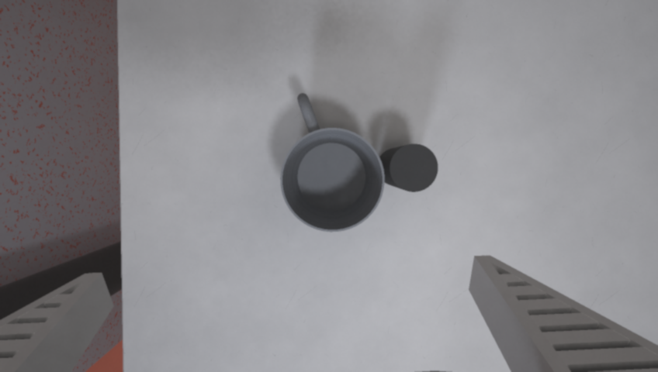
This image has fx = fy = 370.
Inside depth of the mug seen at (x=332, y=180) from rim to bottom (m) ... 0.07
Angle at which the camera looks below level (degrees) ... 86
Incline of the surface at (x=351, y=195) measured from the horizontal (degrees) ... 1
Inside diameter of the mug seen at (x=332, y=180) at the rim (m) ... 0.08
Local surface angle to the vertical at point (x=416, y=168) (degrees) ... 90
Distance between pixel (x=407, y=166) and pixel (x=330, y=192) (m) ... 0.10
